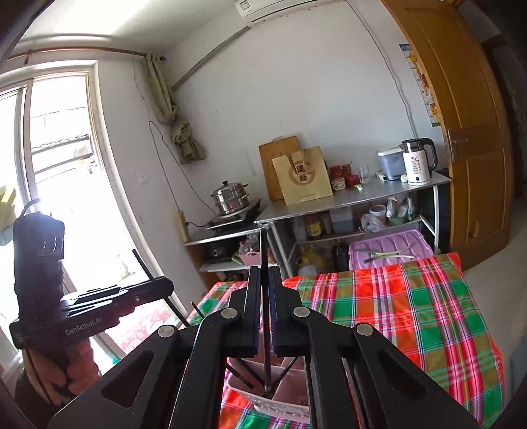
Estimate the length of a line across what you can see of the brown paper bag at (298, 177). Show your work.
True size: about 30.4 cm
Opposite edges: (279, 182), (326, 170)
Size in pixels = sqrt((326 - 279)^2 + (182 - 170)^2) = 49 px
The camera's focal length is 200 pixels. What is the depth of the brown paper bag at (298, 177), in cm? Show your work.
Distance = focal length * true size / size in pixels = 200 * 30.4 / 49 = 124.1 cm
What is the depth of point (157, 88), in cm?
123.6
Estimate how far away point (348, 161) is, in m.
1.31
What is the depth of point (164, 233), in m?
1.35
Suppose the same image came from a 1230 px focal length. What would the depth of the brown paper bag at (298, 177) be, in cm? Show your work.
Distance = focal length * true size / size in pixels = 1230 * 30.4 / 49 = 763.1 cm
